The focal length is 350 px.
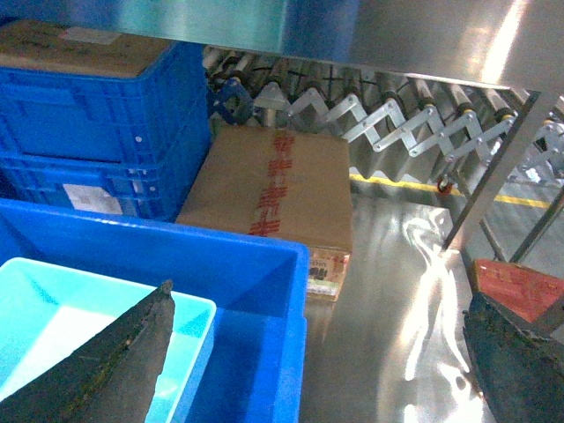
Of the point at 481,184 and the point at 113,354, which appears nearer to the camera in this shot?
the point at 113,354

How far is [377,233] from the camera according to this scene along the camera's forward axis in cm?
101.9

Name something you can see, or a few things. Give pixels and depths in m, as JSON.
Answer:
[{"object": "blue box", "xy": [53, 307], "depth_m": 0.568}]

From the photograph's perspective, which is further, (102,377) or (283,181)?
(283,181)

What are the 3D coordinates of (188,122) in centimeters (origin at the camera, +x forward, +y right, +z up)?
(78.6, -22.2, 21.4)

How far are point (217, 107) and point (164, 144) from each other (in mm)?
458

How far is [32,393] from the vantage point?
6.3 centimetres

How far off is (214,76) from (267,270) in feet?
2.560

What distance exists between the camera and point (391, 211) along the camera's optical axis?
108.9cm

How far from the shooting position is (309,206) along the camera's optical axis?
80.8cm

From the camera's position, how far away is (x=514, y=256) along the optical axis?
4.075 feet

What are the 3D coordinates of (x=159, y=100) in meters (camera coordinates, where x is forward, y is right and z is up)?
(0.614, -0.223, 0.207)

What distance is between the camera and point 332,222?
779 millimetres

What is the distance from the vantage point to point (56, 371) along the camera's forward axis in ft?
0.223

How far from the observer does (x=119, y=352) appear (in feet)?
0.240

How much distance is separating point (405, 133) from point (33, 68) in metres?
0.887

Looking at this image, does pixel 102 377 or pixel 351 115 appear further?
pixel 351 115

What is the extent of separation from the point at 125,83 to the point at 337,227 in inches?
18.92
